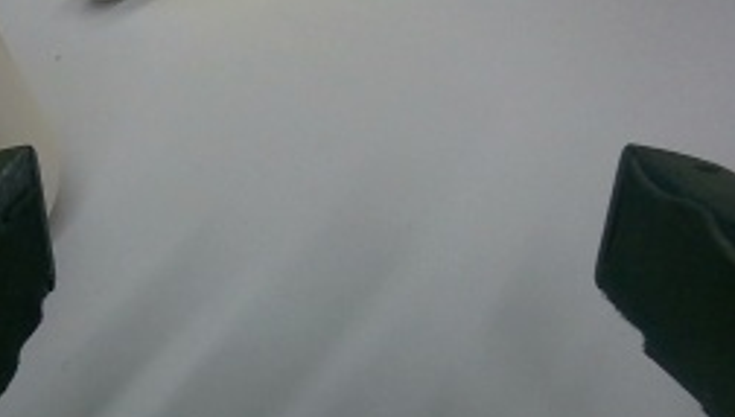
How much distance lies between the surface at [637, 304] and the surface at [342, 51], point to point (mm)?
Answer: 141 mm
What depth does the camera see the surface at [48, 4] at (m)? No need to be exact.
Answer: 0.25 m
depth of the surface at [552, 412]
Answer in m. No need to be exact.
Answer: 0.13 m
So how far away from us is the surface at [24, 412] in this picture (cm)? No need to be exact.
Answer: 13 cm
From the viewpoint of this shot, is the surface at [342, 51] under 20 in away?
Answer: yes
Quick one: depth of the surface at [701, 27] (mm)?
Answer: 201 mm
